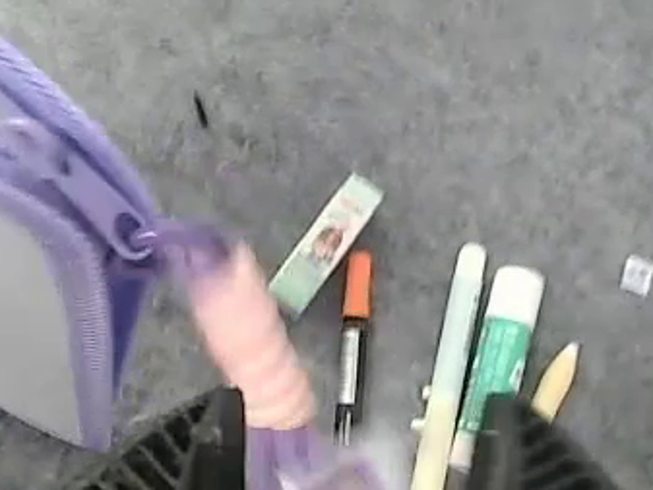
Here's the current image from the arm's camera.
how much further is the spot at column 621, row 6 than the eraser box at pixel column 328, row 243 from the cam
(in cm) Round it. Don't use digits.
Six centimetres
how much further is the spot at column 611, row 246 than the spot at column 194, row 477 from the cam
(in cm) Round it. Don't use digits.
Twenty-six centimetres
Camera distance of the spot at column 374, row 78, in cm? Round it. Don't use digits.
Thirty-nine centimetres
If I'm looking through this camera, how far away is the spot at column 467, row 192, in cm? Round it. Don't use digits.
Thirty-eight centimetres
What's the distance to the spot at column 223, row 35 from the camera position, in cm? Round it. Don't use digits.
Thirty-eight centimetres
